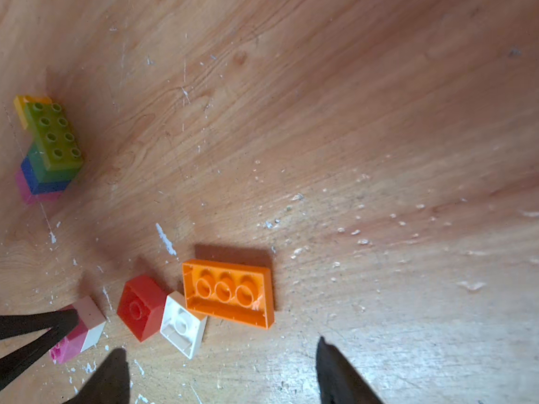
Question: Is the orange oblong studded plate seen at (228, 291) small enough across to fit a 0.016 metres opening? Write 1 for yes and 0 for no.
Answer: 0

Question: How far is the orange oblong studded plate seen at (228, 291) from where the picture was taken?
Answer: about 20.7 centimetres

